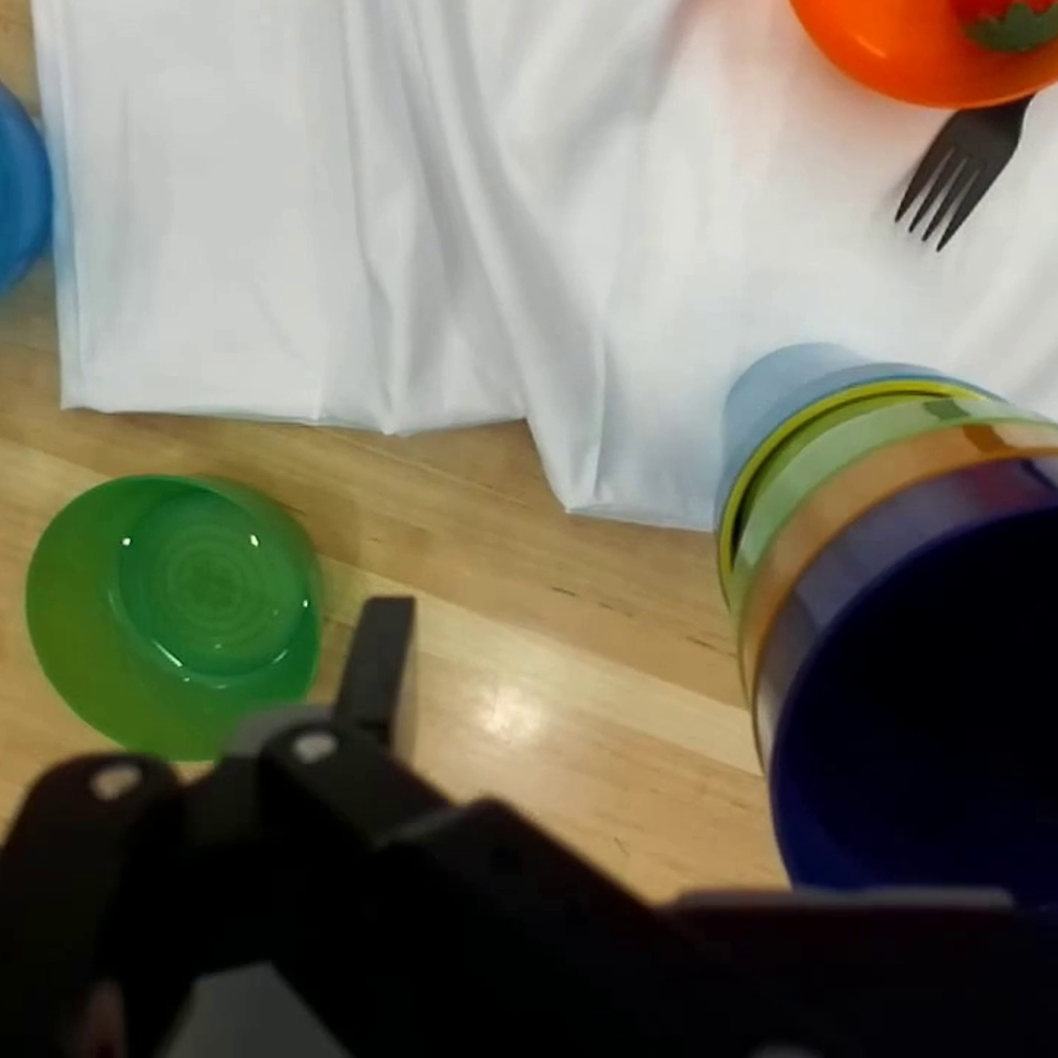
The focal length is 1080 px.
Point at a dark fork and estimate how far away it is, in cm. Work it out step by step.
Pixel: (961, 168)
Edge pixels: (933, 140), (994, 181)
Apparent size = sqrt((994 - 933)^2 + (181 - 140)^2) = 73 px
Actual size ≈ 2.6 cm
Depth = focal length * actual size / apparent size = 1080 * 2.6 / 73 = 38.5 cm
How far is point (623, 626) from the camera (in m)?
0.447
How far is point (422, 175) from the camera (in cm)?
38.8
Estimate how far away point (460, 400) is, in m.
0.402
